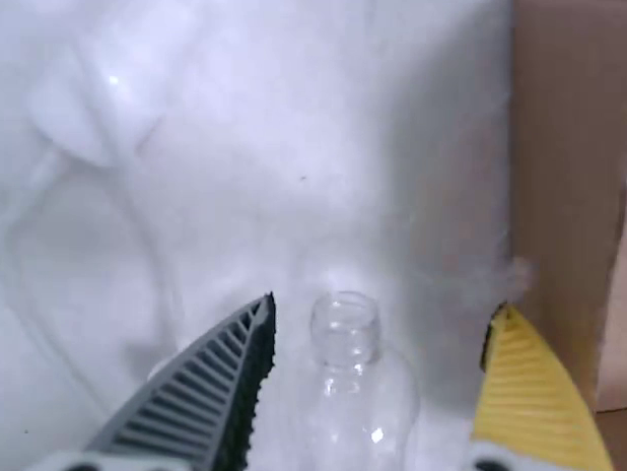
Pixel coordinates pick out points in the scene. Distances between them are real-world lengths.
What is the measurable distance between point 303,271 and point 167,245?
0.133 feet

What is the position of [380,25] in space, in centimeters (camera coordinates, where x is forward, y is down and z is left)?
(11.0, -5.0, -1.6)

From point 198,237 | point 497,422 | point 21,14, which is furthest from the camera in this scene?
point 198,237

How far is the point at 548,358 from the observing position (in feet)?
0.332

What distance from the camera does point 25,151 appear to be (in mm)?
119

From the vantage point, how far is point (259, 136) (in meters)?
0.120

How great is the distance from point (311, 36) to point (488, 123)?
0.168ft

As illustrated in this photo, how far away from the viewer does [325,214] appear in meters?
0.131

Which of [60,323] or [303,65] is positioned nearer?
[303,65]

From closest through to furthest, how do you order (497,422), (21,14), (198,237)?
(497,422), (21,14), (198,237)

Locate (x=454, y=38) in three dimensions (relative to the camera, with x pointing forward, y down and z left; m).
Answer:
(0.112, -0.048, -0.034)

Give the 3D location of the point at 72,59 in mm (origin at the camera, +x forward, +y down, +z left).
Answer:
(110, -42, 57)

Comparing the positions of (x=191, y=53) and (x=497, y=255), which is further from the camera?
(x=497, y=255)

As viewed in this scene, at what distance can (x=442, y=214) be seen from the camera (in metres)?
0.133

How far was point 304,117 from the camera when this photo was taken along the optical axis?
0.119 meters

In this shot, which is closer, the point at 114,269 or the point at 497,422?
the point at 497,422

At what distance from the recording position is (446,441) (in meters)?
0.175

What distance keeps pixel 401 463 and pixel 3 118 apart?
0.174 meters

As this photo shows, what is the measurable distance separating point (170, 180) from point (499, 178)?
9.1 centimetres

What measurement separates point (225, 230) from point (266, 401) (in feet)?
0.221

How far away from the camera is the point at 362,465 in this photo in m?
0.175

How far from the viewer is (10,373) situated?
0.151m

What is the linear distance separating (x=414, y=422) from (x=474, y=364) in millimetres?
32
